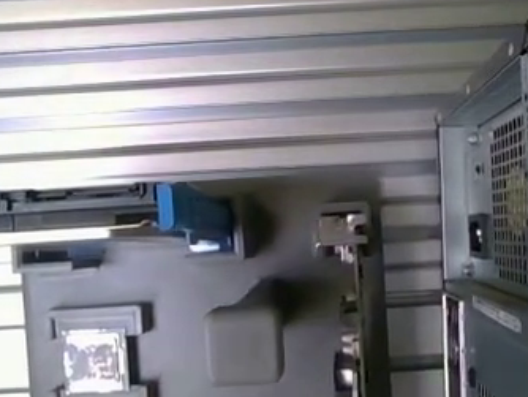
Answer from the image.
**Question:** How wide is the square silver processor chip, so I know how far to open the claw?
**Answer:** 0.037 m

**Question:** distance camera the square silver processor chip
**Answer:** 0.361 m

